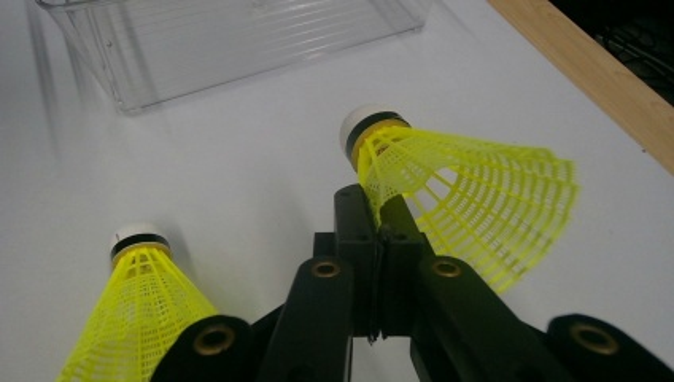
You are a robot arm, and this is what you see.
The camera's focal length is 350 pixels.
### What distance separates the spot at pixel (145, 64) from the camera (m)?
0.250 m.

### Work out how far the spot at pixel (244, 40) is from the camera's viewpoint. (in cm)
27.1 cm.

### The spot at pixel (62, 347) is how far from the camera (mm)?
164 mm.

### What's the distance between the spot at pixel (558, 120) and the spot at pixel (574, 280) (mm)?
127 mm.

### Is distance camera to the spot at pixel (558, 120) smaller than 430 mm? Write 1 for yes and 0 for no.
1

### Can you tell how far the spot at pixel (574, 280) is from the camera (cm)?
20.3 cm.

